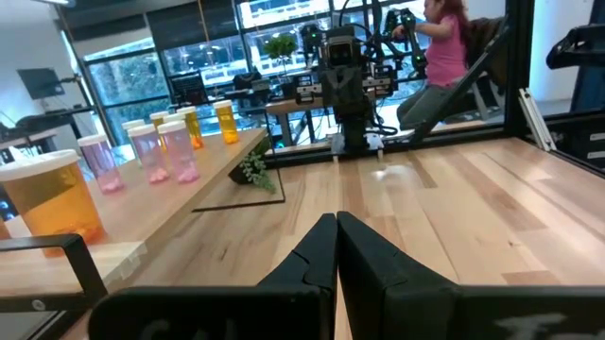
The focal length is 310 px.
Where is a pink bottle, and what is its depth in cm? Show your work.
Pixel: (173, 130)
Edge pixels: (169, 155), (192, 148)
Size in the image = √((192 - 169)² + (155 - 148)²) = 24 px
Real size ≈ 2.5 cm
Distance from the camera = focal length × real size / size in the image = 310 × 2.5 / 24 = 32.3 cm
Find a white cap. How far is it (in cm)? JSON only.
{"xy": [39, 164], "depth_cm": 19.6}
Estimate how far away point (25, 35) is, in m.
3.550
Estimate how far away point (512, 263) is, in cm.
33.2
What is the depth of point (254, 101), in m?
4.503
